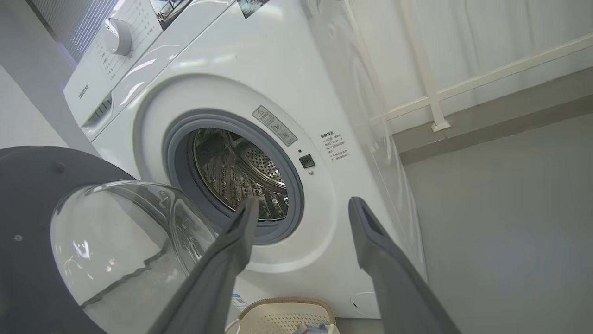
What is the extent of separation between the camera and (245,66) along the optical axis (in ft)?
1.036

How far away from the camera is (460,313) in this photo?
45.9 cm

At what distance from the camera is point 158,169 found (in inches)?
20.20

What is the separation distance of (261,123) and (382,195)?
22.4cm

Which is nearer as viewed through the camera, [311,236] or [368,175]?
[368,175]

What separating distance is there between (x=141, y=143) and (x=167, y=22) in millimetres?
271

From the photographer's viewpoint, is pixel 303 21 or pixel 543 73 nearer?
pixel 303 21

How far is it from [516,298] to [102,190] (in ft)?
2.430

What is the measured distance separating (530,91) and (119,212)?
136.7cm

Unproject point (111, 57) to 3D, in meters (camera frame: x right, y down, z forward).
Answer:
(-0.329, -0.196, 0.398)

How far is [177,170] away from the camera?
49.7 centimetres

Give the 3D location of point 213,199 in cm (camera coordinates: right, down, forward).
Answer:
(-19.8, 7.9, 55.4)

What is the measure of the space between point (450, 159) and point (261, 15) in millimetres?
899

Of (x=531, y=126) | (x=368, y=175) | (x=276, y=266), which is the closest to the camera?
(x=368, y=175)

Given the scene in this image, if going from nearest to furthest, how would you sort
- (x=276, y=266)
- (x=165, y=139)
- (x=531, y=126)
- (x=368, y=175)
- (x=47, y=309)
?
(x=47, y=309) < (x=368, y=175) < (x=165, y=139) < (x=276, y=266) < (x=531, y=126)

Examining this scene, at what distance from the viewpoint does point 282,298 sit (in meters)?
0.572

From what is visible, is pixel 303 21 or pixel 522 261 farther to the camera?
pixel 522 261

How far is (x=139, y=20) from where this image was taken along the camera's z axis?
0.340m

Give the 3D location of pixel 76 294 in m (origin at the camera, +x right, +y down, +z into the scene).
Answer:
(-0.228, 0.133, 0.227)

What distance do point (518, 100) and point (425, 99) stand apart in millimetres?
354

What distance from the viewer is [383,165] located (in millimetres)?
433

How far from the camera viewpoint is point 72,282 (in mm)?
231

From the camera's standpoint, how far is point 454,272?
20.95 inches
